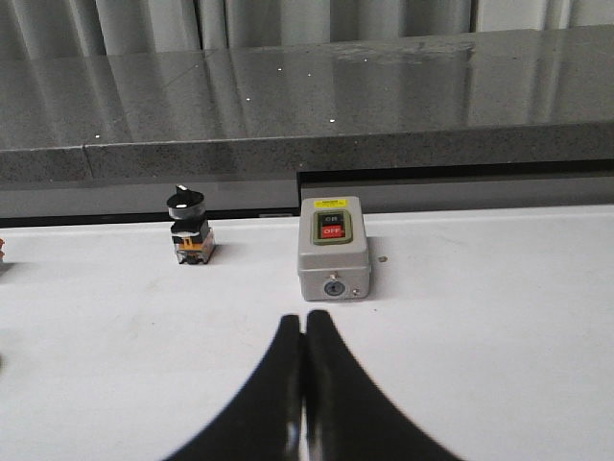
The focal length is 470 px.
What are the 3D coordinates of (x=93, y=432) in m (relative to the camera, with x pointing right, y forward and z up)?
(-0.133, 0.301, -0.134)

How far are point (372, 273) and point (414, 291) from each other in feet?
0.141

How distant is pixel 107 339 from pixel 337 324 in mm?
182

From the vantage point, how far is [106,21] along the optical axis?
103.8 cm

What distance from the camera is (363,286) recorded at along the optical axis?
385 mm

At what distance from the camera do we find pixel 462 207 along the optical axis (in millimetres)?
520

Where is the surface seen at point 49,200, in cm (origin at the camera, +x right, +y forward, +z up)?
(-29.2, 54.6, 2.2)

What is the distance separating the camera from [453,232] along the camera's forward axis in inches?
18.71

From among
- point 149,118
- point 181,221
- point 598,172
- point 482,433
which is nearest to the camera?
point 482,433

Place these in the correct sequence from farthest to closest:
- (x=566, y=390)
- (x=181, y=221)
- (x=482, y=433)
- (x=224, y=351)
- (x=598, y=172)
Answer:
1. (x=598, y=172)
2. (x=181, y=221)
3. (x=224, y=351)
4. (x=566, y=390)
5. (x=482, y=433)

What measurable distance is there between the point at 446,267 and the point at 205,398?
0.769ft

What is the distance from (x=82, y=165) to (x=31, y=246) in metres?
0.104

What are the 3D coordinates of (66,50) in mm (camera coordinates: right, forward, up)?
(-557, 1119, 396)

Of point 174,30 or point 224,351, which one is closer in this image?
point 224,351

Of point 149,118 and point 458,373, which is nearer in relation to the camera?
point 458,373

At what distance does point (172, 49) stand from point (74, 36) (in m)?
0.237

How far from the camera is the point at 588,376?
31.0 cm

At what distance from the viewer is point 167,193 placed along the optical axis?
0.532 m

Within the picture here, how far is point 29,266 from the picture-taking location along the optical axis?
0.479 meters

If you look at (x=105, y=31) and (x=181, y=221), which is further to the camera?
(x=105, y=31)

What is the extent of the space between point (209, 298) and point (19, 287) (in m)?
0.188

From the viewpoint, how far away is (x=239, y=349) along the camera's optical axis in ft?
1.172

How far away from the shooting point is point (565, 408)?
290 millimetres
